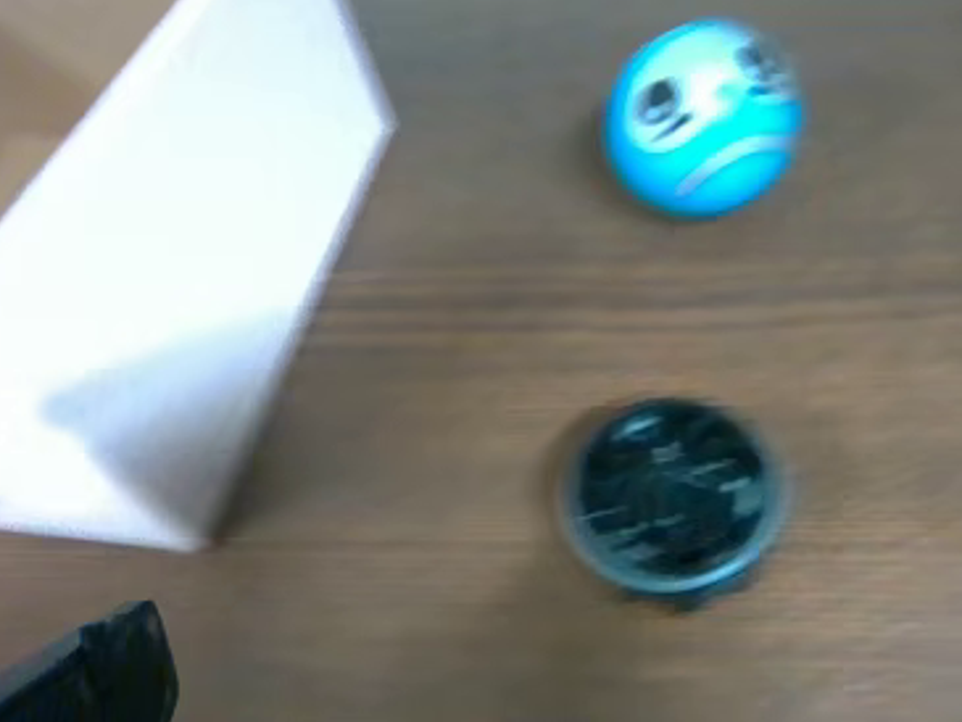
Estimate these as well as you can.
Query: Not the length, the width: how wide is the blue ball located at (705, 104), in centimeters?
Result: ~6cm
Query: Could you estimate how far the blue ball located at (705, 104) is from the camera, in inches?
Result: ~10in
